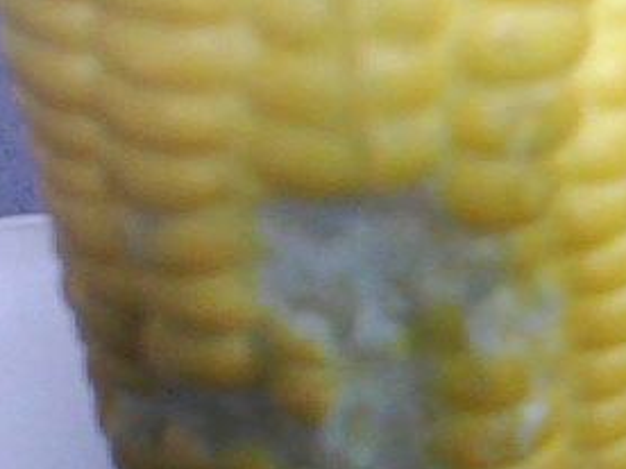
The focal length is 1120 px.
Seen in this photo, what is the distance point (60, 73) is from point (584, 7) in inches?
1.28

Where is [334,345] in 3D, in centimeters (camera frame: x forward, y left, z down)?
(7.3, -0.1, 0.7)

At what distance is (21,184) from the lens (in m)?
0.421

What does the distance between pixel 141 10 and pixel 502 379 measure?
3.3 cm

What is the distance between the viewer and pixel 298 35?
66mm

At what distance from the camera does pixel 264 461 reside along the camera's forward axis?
77 mm

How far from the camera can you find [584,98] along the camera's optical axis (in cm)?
6.8

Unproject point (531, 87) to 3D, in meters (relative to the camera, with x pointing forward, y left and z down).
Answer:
(0.067, -0.013, -0.009)

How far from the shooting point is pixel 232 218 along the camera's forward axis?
0.232 feet

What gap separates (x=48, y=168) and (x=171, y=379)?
1.6 cm

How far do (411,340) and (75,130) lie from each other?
0.025 meters

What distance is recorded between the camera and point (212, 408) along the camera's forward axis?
0.252 ft

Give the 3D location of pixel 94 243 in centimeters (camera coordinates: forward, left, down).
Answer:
(7.6, 1.4, 0.1)

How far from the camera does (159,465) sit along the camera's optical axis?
0.082m

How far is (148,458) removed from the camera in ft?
0.270

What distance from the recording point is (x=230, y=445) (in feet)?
0.255
